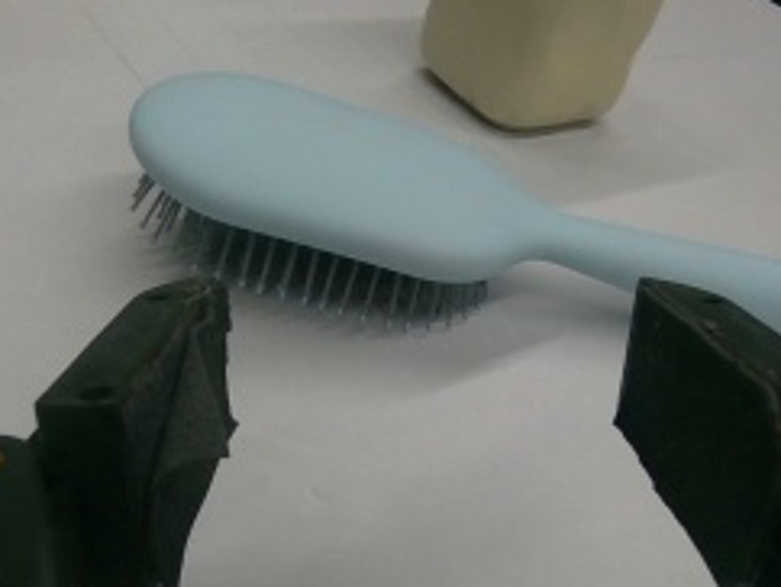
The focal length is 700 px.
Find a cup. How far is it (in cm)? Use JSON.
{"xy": [537, 53], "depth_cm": 28.8}
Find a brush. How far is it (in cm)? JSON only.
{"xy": [385, 188], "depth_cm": 19.8}
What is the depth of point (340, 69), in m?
0.333
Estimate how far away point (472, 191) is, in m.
0.211
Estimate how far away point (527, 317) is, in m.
0.234
